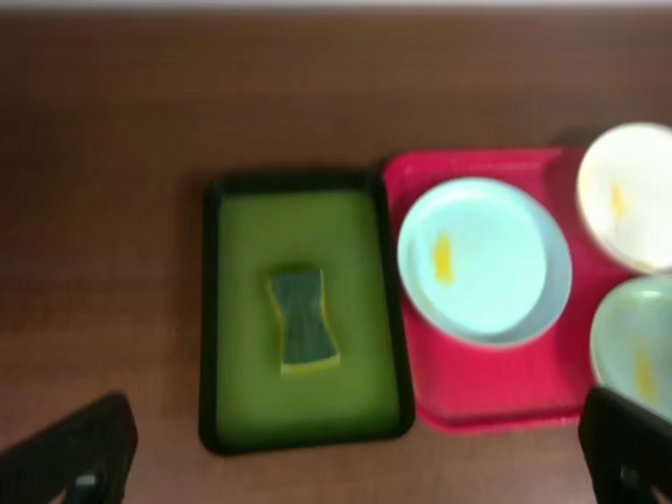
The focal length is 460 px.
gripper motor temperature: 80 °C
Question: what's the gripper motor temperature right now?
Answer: the gripper motor is at 80 °c.

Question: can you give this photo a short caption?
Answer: trays and dishes on a wooden table

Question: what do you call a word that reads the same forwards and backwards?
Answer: a palindrome

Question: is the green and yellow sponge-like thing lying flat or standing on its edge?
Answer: lying flat

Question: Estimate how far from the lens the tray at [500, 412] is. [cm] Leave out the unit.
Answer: 43.6

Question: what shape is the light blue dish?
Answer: round

